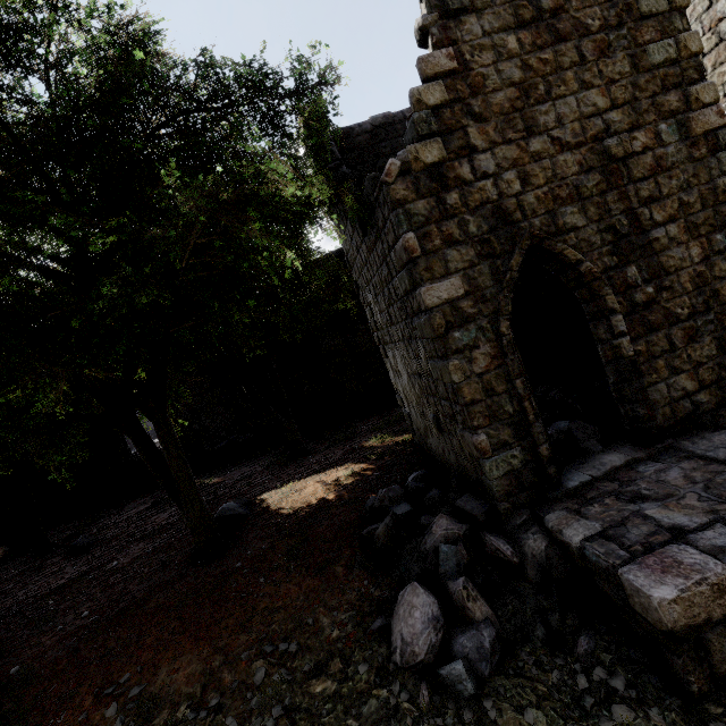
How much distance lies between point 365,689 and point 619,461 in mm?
5153

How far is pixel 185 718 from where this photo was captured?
15.5 feet

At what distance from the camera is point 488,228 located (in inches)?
228

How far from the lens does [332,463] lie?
12.0 m

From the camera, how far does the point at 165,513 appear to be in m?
12.6

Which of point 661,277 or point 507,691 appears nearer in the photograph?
point 507,691

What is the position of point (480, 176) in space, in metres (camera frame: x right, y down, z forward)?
(1.87, -2.97, 5.77)

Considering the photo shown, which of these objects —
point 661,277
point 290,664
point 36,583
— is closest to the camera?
point 290,664

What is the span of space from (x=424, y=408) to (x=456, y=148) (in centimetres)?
530

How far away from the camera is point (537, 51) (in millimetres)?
5848

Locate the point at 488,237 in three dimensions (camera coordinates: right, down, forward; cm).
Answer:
(200, -200, 580)

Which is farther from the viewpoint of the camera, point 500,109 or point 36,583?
point 36,583

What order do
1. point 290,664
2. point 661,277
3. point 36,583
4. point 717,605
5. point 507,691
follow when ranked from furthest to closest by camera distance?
point 36,583
point 661,277
point 290,664
point 507,691
point 717,605

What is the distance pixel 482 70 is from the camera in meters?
5.75

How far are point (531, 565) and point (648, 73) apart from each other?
8154mm

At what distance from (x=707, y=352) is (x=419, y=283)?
17.1ft

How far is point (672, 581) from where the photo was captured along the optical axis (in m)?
3.76

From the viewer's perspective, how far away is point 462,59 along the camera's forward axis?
5.71 m

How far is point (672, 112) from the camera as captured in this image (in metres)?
6.14

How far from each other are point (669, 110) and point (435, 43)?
4.15 meters

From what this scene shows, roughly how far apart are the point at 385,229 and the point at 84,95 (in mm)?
4946

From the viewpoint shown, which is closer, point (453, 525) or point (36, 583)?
point (453, 525)

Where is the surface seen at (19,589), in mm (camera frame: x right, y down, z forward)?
(-9239, 6093, 9773)
